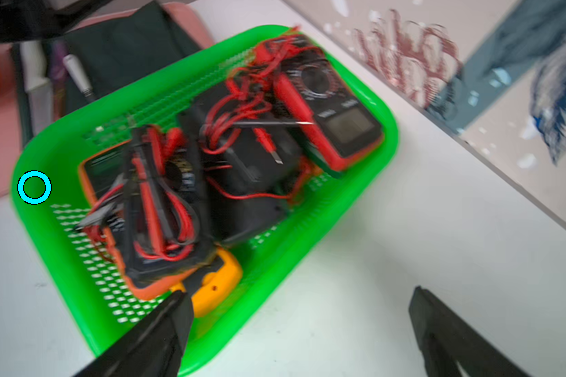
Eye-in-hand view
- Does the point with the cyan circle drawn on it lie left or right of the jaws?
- Left.
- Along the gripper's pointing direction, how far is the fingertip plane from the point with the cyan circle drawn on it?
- 118 mm.
